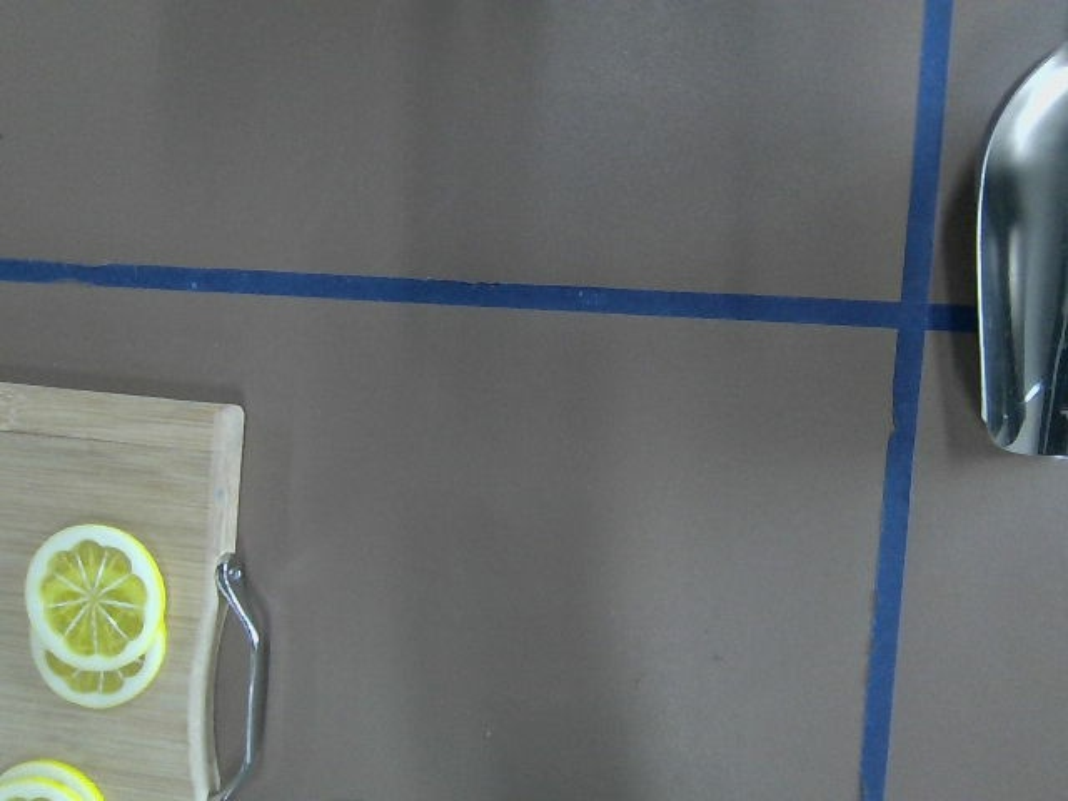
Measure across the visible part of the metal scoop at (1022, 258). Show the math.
Physical size ≈ 12.6 cm
Edges: (1022, 82), (1022, 453)
Size in the image = 453 - 82 = 371 px
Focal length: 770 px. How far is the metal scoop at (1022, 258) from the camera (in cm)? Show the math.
Depth = focal length * physical size / size in the image = 770 * 12.6 / 371 = 26.2 cm
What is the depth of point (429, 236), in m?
0.31
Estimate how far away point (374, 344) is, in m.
0.31
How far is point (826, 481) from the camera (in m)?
0.29
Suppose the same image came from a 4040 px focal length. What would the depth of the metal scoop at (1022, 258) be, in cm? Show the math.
Depth = focal length * physical size / size in the image = 4040 * 12.6 / 371 = 137.2 cm
